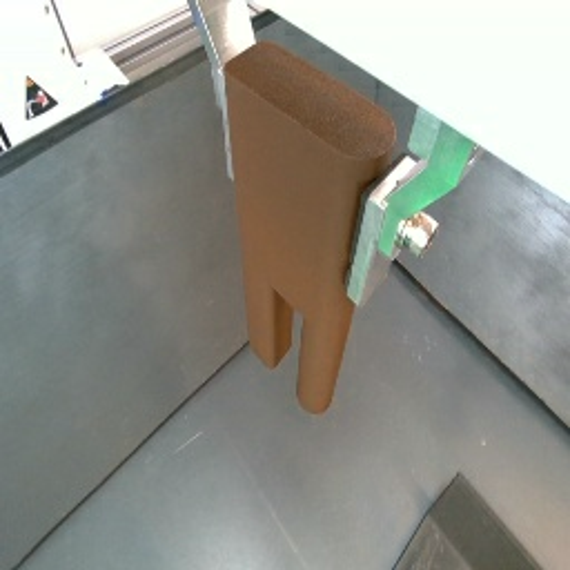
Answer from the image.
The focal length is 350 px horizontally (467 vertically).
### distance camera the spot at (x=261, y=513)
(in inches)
It's roughly 12.2in from the lens.

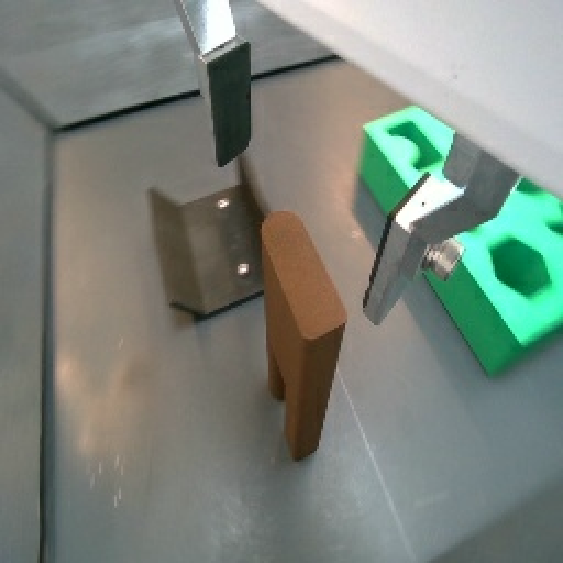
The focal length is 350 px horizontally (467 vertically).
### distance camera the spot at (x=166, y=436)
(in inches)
It's roughly 11.3in from the lens.

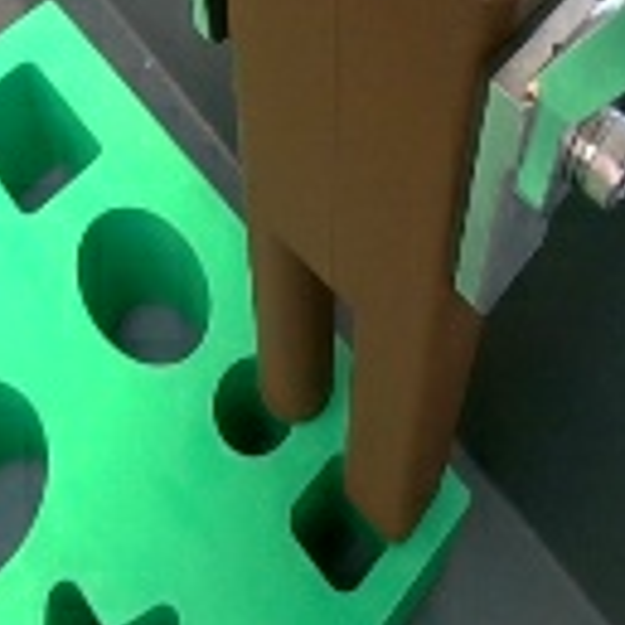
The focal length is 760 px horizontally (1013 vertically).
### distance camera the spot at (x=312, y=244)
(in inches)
It's roughly 6.6in from the lens.

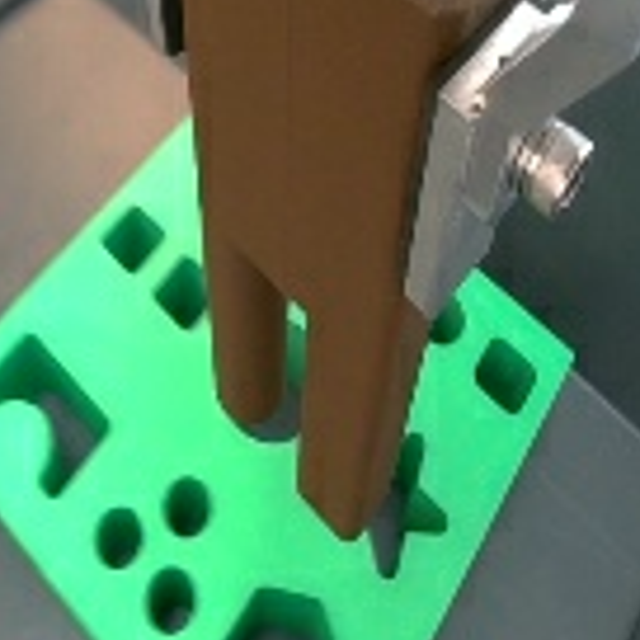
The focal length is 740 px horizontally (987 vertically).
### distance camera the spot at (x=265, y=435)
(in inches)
It's roughly 15.6in from the lens.

